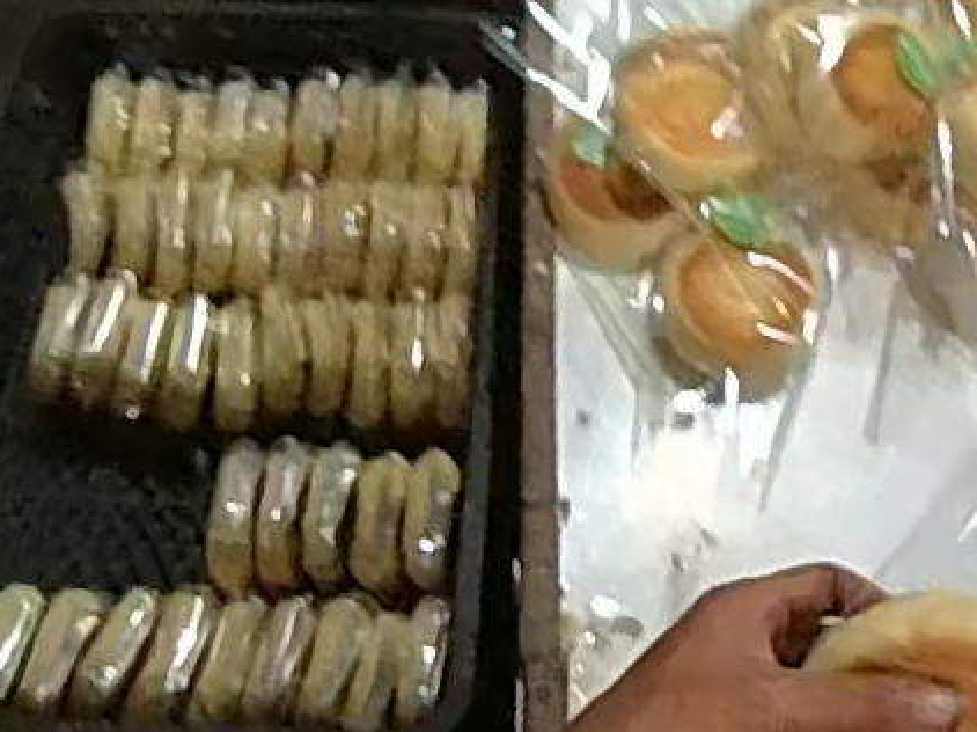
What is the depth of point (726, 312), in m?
0.746
